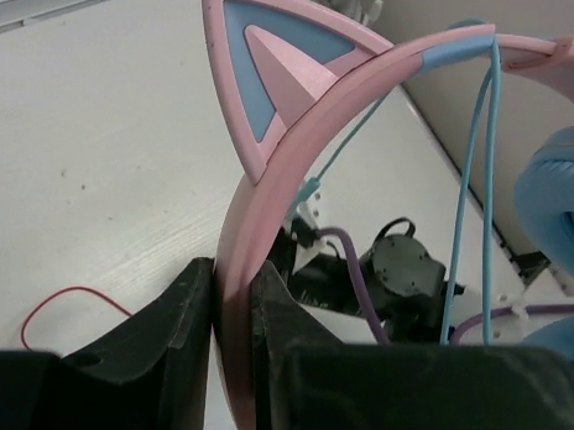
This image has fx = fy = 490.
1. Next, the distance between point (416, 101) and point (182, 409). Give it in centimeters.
88.1
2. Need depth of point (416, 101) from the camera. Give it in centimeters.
89.3
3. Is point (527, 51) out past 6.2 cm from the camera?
yes
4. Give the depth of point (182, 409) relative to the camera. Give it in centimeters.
8.3
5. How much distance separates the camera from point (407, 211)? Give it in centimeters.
76.2
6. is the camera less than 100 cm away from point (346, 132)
yes
